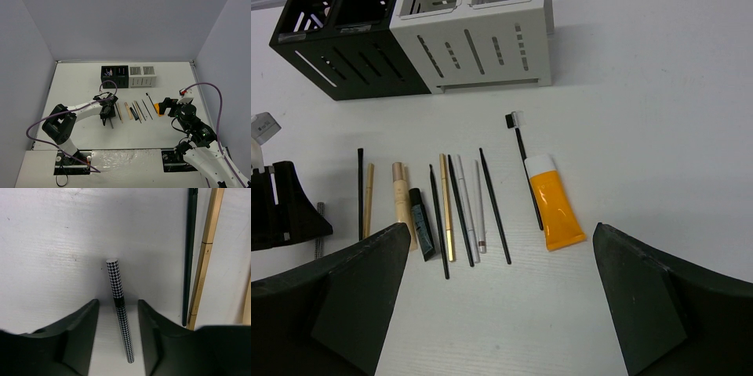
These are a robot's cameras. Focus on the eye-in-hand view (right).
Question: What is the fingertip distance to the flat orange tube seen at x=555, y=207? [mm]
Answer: I'd put it at 222 mm.

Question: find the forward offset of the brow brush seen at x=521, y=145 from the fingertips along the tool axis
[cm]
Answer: Roughly 23.3 cm.

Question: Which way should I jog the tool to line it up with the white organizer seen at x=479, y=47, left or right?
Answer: The white organizer seen at x=479, y=47? left.

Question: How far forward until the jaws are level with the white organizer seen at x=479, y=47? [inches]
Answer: 11.9 in from the fingertips.

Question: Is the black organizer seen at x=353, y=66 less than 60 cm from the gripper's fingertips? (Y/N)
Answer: Y.

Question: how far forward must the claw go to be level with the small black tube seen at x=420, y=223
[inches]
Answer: Roughly 5.5 in ahead of the tips.

